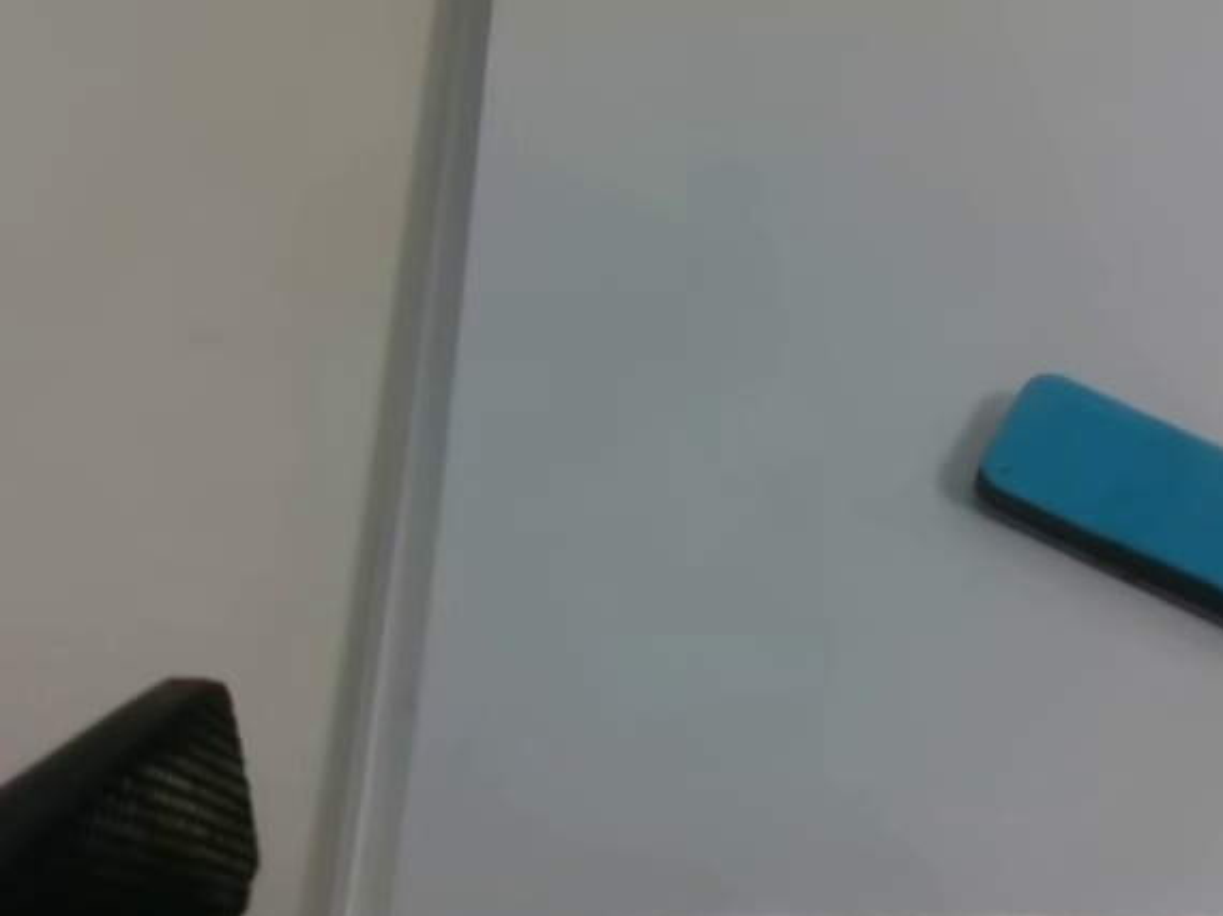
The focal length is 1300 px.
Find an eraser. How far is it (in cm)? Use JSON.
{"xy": [1172, 511], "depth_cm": 40.1}
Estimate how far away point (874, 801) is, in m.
0.385
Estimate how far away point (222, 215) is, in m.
0.472
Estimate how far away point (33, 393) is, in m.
0.431
